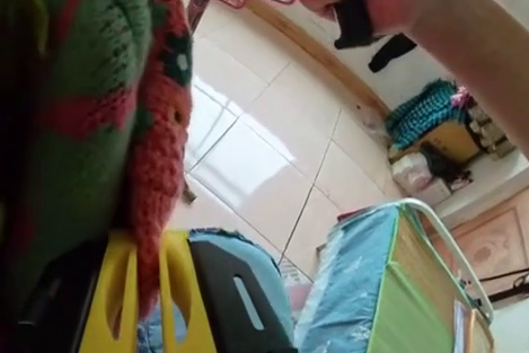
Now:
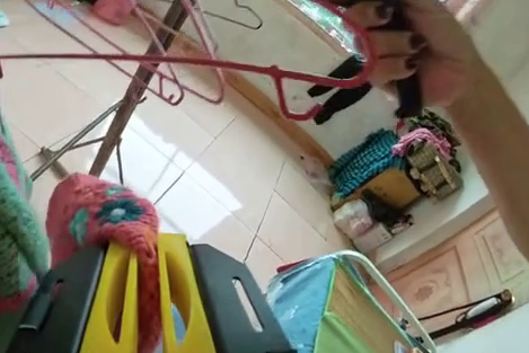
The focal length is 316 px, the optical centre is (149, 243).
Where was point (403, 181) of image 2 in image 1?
[462, 134]
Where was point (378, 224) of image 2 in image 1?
[437, 180]
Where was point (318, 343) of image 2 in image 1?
[382, 292]
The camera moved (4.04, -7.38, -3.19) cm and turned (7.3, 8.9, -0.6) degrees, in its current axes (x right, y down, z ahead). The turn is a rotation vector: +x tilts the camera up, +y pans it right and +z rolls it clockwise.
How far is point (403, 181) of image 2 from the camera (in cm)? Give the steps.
In image 1: (462, 134)
Lens distortion: too large to triangulate
Depth by eye ~ 240.1 cm
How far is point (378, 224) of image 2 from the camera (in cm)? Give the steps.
In image 1: (437, 180)
Lens distortion: too large to triangulate
Depth by eye ~ 259.4 cm
